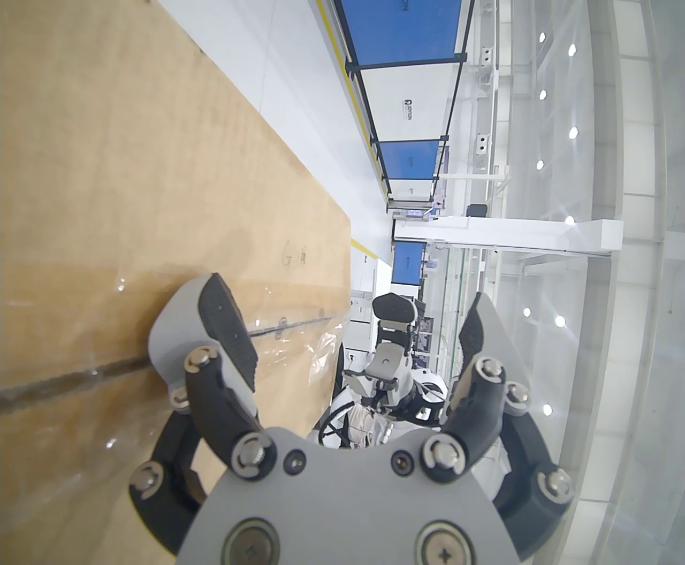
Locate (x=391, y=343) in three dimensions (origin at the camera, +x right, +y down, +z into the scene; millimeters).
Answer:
(57, 82, 344)

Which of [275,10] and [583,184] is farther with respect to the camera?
[583,184]

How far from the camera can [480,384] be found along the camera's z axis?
0.076m

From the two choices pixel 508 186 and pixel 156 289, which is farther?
pixel 508 186

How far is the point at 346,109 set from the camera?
2653mm

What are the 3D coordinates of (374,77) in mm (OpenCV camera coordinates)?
(266, -2184, 2646)

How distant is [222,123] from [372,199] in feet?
15.335

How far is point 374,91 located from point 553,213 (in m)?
4.269

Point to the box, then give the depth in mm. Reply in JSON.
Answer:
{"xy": [134, 176], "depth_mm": 75}

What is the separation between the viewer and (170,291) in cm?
9.1

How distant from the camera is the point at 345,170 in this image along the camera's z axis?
9.408 ft

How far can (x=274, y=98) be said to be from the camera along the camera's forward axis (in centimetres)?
142.3

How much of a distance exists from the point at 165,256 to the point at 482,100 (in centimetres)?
714.4

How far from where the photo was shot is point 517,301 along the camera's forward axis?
6.053 m

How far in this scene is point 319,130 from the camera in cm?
208.2

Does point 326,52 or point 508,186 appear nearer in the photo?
point 326,52

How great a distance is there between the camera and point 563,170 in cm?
456.5

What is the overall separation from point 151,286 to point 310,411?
21.1cm
